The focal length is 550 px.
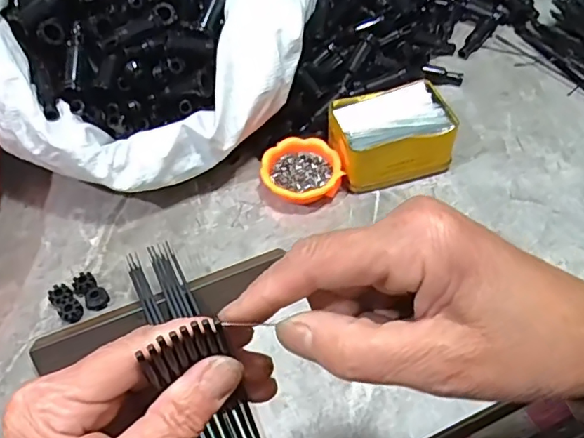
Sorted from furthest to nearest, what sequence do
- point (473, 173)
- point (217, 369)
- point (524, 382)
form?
point (473, 173), point (217, 369), point (524, 382)

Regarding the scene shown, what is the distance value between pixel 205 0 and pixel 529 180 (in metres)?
0.371

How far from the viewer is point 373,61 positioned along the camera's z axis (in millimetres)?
620

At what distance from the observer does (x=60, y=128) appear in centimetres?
47.6

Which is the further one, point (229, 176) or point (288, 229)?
point (229, 176)

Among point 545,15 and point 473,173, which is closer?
point 473,173

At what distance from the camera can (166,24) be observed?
54.1 centimetres

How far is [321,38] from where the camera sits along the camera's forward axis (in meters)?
0.659

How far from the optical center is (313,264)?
197 millimetres

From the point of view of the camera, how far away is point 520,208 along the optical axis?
1.736ft

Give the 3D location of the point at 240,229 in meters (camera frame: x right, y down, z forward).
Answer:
(-0.049, 0.010, 0.526)

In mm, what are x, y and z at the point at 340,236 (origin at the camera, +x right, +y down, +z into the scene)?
(17, 6, 195)

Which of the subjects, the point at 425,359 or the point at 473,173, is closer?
the point at 425,359

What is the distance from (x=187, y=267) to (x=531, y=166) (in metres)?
0.362

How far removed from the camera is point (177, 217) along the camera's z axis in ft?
1.765

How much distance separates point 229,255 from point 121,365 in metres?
0.296

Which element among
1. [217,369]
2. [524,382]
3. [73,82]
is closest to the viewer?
[524,382]

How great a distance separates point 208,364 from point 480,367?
10.6 centimetres

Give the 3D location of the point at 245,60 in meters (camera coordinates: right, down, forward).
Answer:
(-0.044, -0.149, 0.515)

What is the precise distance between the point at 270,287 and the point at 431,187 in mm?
377

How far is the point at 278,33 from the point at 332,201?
0.170 meters

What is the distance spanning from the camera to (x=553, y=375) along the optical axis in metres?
0.187

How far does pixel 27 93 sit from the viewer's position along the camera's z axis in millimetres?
471
